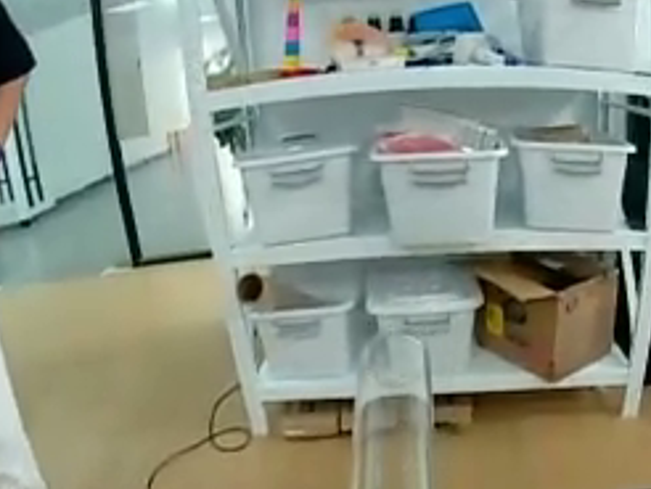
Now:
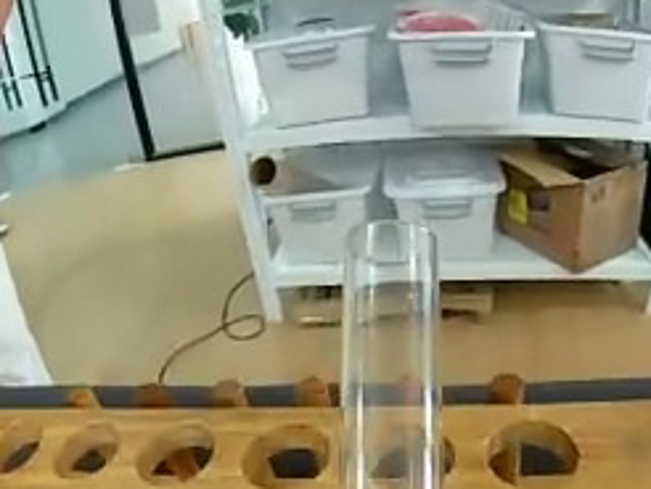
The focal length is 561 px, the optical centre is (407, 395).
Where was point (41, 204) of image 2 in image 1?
[30, 302]
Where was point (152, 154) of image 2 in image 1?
[139, 259]
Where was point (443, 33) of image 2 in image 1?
[421, 154]
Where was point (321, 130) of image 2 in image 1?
[306, 249]
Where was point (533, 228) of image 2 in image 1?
[510, 340]
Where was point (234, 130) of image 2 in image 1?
[222, 244]
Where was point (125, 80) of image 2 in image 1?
[114, 182]
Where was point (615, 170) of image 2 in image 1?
[587, 280]
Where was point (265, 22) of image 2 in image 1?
[252, 135]
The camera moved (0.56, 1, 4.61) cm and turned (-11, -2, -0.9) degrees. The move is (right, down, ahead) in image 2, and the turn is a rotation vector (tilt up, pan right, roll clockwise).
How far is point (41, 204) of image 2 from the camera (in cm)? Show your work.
In image 1: (30, 302)
Lens distortion: too large to triangulate
Estimated depth ~ 280.2 cm
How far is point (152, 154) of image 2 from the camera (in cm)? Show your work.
In image 1: (139, 259)
Lens distortion: too large to triangulate
Estimated depth ~ 301.8 cm
